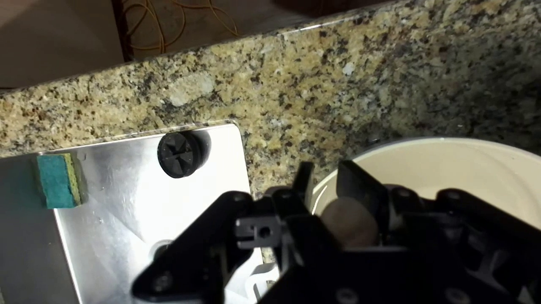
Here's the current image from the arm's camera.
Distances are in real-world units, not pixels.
the point at column 379, row 52 ↔ the point at column 385, row 111 distance: 2.3 in
the point at column 435, row 14/the point at column 63, row 267 closer to camera: The point at column 435, row 14
distant one of the point at column 385, row 111, the point at column 91, row 48: The point at column 91, row 48
range to the point at column 479, row 71: 11.3 in
estimated depth of the point at column 345, row 50: 12.4 in
